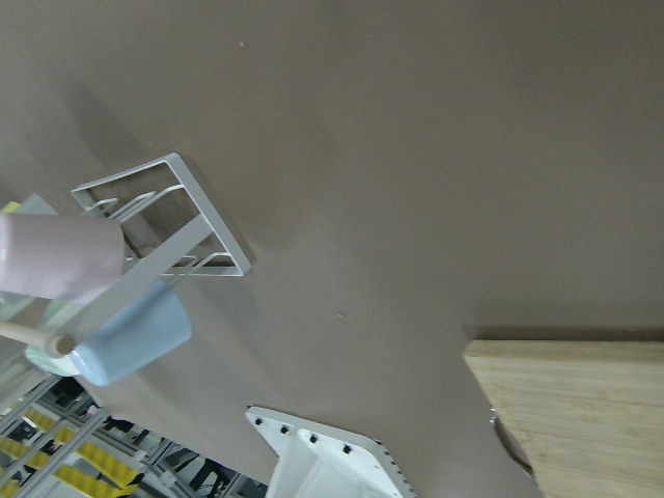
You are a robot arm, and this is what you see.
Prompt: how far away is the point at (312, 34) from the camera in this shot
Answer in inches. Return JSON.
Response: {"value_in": 10.6}

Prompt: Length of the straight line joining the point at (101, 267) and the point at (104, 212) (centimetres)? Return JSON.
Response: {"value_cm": 21.9}

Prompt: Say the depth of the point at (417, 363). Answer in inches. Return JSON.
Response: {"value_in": 16.6}

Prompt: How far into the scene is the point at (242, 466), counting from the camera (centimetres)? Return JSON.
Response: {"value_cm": 105.9}

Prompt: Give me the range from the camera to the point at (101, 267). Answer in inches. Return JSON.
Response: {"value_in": 14.8}

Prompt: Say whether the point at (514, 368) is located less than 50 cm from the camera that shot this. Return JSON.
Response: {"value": true}

